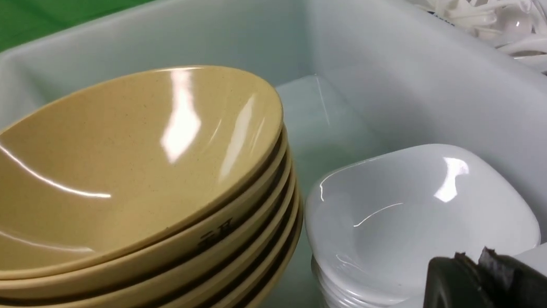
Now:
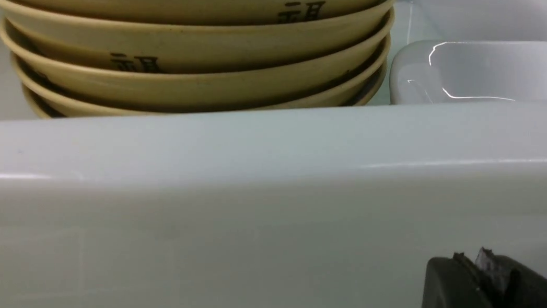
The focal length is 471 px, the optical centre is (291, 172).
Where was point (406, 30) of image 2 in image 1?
[321, 106]
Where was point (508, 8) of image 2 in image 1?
[393, 89]
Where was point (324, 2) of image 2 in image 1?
[231, 219]
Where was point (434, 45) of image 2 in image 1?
[335, 176]
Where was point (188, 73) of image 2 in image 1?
out of view
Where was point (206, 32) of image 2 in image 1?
[145, 285]
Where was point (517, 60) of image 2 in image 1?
[405, 165]
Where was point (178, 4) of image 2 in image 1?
[116, 275]
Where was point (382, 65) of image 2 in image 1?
[297, 213]
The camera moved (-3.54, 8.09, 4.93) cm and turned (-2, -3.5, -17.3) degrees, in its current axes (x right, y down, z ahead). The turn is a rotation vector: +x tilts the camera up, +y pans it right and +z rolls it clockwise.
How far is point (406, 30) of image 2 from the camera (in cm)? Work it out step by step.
Same point in image 1: (321, 106)
Lens distortion: small
Without the rotation = (321, 106) rotated by (2, 3.5, 17.3) degrees = (371, 105)
Parallax in y = 105 - 30 = 75 px
Pixels from centre = 105 - 172 = -67 px
Depth = (focal length * move down - pixels from centre * move ahead) / parallax = (471 * 8.09 - (-67) * 4.93) / 75 = (3810.39 - (-330.31)) / 75 = 4140.7 / 75 = 55.2 cm
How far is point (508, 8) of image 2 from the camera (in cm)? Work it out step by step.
Same point in image 1: (393, 89)
Lens distortion: small
Without the rotation = (393, 89) rotated by (2, 3.5, 17.3) degrees = (447, 110)
Parallax in y = 110 - 8 = 102 px
Pixels from centre = 110 - 172 = -62 px
Depth = (focal length * move down - pixels from centre * move ahead) / parallax = (471 * 8.09 - (-62) * 4.93) / 102 = (3810.39 - (-305.66)) / 102 = 4116.05 / 102 = 40.4 cm
